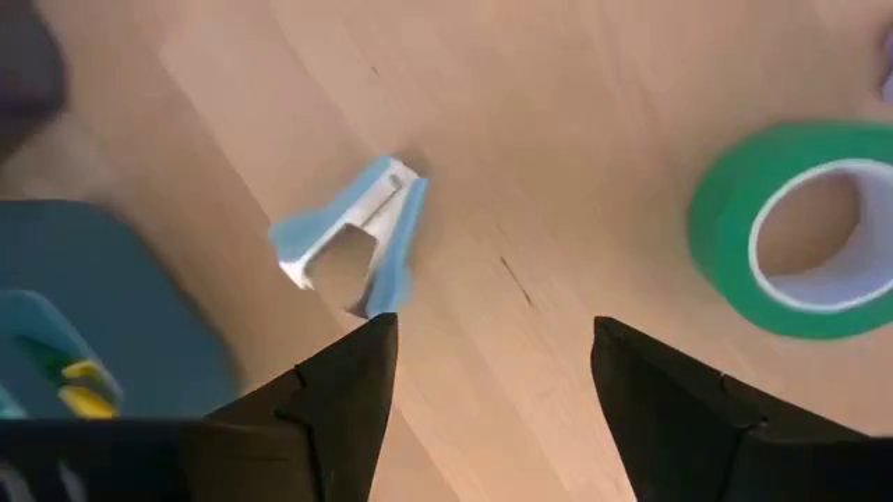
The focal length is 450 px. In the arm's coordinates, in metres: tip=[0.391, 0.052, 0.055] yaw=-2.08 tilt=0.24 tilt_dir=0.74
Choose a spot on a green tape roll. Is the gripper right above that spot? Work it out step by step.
Green tape roll: at (826, 304)
Where the gripper would land: (514, 268)
Gap right in the image ≈ 0.089 m
Gap up in the image ≈ 0.000 m
Image right, in the arm's axes = (cos(yaw), sin(yaw)) = (cos(-2.08), sin(-2.08)) = (-0.487, -0.873)
Image up, in the arm's axes = (-sin(yaw), cos(yaw)) = (0.873, -0.487)
Move = gap right · image right + gap up · image up = 0.089 · (-0.487, -0.873) + 0.000 · (0.873, -0.487) = (-0.043, -0.078) m
New position = tip + move = (0.391, 0.052) + (-0.043, -0.078) = (0.348, -0.026) m
Length of the move = √((-0.043)² + (-0.078)²) = 0.089 m
Lined up (within 0.02 m)? 0.089 ≥ 0.02, so no
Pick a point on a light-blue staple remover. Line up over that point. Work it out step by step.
Light-blue staple remover: at (380, 202)
Where the gripper would land: (514, 268)
Gap right in the image ≈ -0.041 m
Gap up in the image ≈ 0.025 m
Image right, in the arm's axes = (cos(yaw), sin(yaw)) = (cos(-2.08), sin(-2.08)) = (-0.487, -0.873)
Image up, in the arm's axes = (-sin(yaw), cos(yaw)) = (0.873, -0.487)
Move = gap right · image right + gap up · image up = -0.041 · (-0.487, -0.873) + 0.025 · (0.873, -0.487) = (0.042, 0.024) m
New position = tip + move = (0.391, 0.052) + (0.042, 0.024) = (0.433, 0.076) m
Length of the move = √(0.042² + 0.024²) = 0.048 m
Lined up before the move (within 0.02 m)? 0.048 ≥ 0.02, so no
